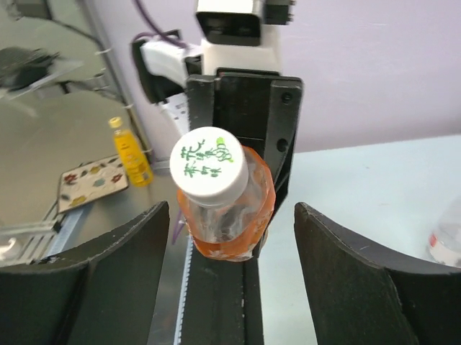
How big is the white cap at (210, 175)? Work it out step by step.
Actual size: about 3.2 cm
Opposite edges: (198, 128), (218, 206)
Size in pixels = sqrt((218 - 198)^2 + (206 - 128)^2) = 81 px
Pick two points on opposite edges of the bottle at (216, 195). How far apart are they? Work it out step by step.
Actual size: about 5.3 cm
Opposite edges: (179, 205), (272, 181)
Size in pixels = sqrt((272 - 179)^2 + (205 - 181)^2) = 96 px
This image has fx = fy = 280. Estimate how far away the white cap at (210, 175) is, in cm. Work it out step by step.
Depth = focal length * actual size / size in pixels = 280 * 3.2 / 81 = 11.1 cm
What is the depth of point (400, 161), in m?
0.79
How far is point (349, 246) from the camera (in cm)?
8.5
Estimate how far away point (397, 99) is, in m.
0.83
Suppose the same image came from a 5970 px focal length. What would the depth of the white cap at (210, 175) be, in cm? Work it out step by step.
Depth = focal length * actual size / size in pixels = 5970 * 3.2 / 81 = 235.9 cm
